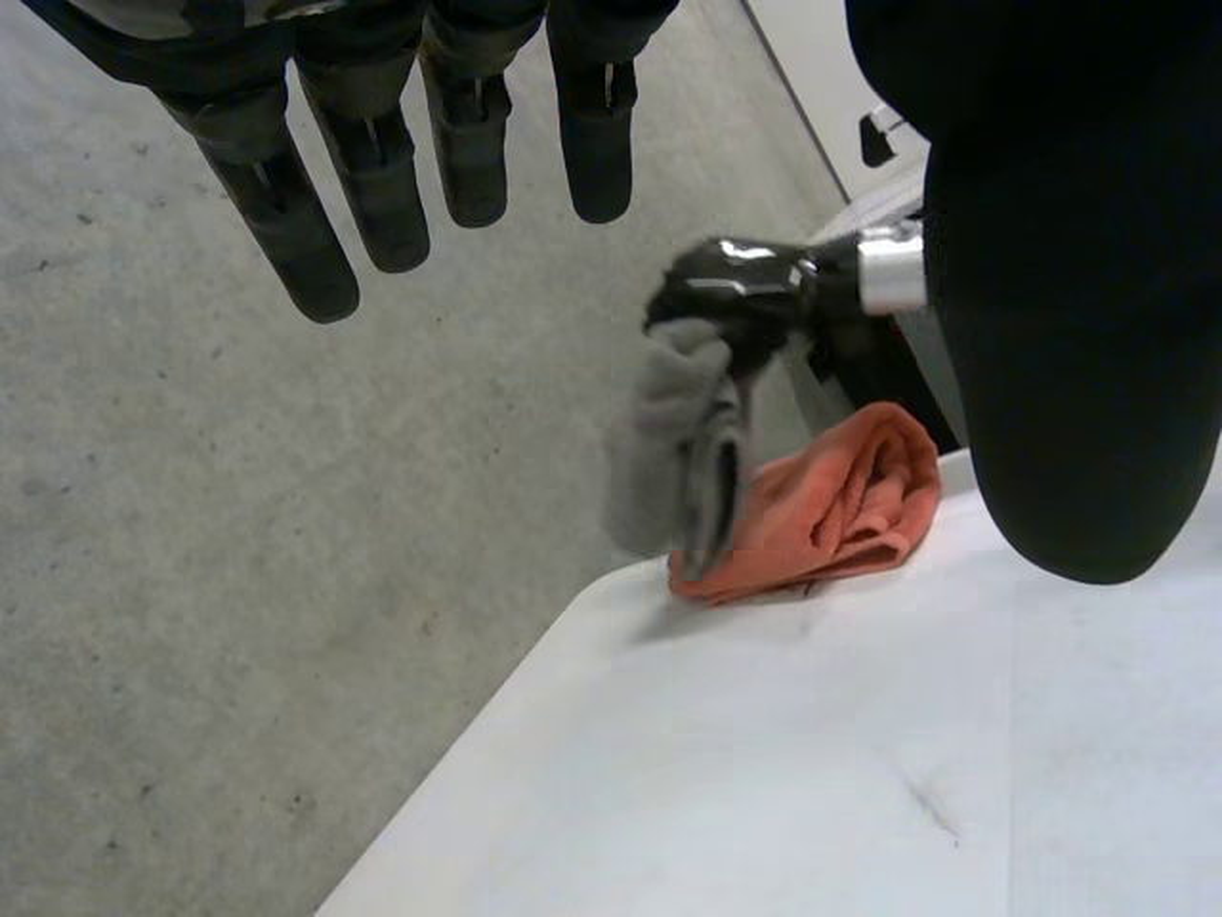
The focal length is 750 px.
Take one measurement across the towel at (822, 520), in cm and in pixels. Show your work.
True size ~ 24.9 cm
Edge pixels: (694, 597), (937, 453)
Size in pixels = sqrt((937 - 694)**2 + (597 - 453)**2) = 282 px
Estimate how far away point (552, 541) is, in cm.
96.3
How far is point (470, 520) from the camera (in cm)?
87.3
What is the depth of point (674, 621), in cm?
70.3
